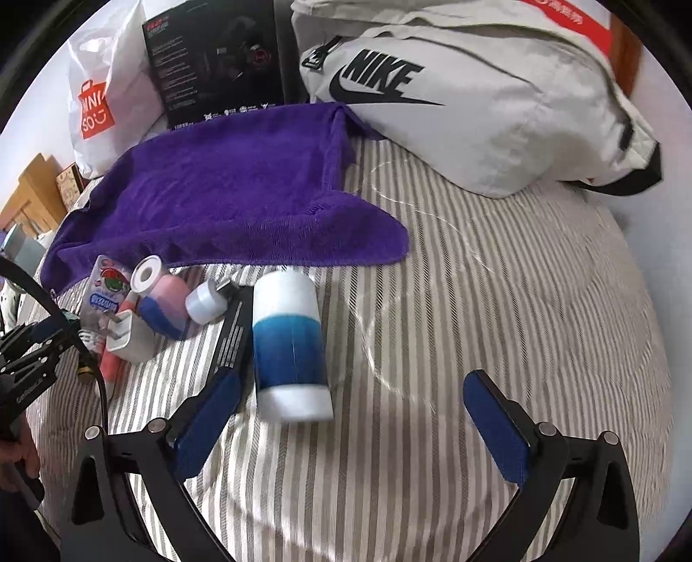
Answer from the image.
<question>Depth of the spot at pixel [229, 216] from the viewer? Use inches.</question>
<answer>approximately 7.8 in</answer>
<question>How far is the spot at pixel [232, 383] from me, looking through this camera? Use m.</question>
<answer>approximately 0.101 m</answer>
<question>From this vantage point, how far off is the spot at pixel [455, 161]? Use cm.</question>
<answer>approximately 20.0 cm</answer>
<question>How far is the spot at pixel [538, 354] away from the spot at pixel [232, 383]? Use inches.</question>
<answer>approximately 7.1 in</answer>
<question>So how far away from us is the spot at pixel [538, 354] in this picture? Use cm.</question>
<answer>approximately 14.2 cm</answer>
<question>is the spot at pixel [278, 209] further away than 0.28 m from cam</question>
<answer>no</answer>
